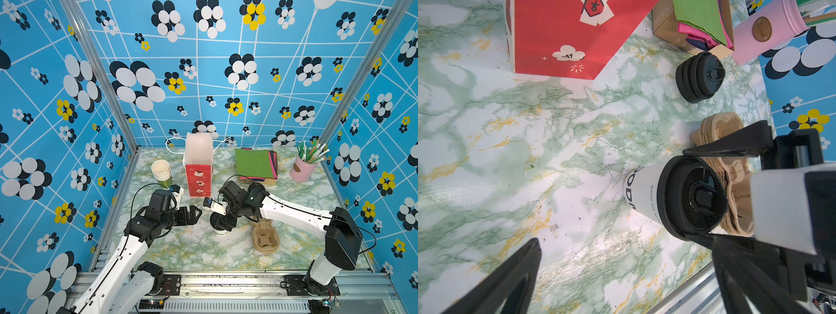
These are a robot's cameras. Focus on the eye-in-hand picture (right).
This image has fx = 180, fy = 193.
The takeout coffee @ (643, 190) is located eleven centimetres from the end effector's fingertips.
